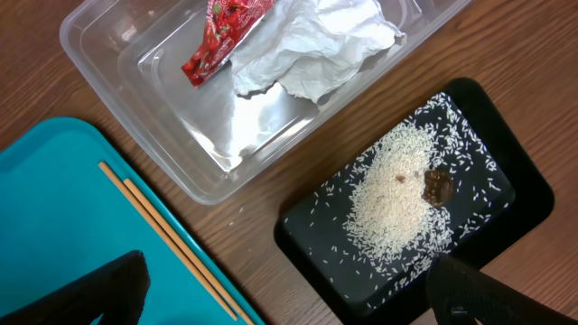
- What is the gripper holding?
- The gripper isn't holding anything.
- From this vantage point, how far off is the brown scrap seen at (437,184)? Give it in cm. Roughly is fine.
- around 34 centimetres
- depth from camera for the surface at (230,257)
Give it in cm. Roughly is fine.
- around 35 centimetres
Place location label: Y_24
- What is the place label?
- The place label is Y_24.
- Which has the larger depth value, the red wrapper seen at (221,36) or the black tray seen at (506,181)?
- the black tray
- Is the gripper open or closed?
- It's open.
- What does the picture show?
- A wooden table holds a clear plastic container with a red wrapper and crumpled white tissue, a black tray with scattered rice-like grains, and a turquoise tray with two chopsticks, with dark gripper fingers at the lower edge.
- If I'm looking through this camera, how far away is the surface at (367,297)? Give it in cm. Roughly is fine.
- around 36 centimetres
